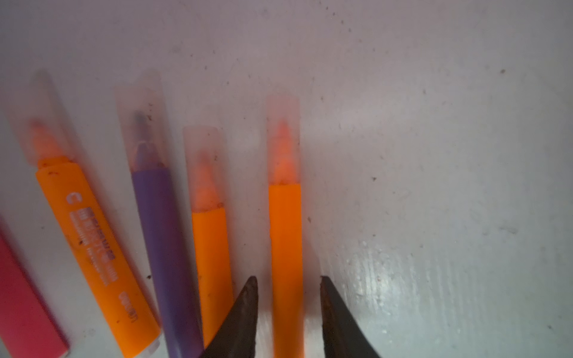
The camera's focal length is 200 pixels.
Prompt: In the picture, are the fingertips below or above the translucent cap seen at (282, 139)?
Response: below

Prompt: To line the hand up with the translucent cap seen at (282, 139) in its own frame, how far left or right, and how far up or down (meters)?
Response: left by 0.002 m, up by 0.059 m

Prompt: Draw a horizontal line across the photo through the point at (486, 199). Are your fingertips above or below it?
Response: below

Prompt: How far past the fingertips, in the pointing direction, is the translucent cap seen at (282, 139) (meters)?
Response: 0.032 m

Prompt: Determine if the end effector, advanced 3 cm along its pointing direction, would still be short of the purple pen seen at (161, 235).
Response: no

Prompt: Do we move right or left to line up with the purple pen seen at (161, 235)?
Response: left

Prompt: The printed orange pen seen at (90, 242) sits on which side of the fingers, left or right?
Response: left

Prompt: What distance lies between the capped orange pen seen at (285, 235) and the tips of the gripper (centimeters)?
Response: 2.6 cm

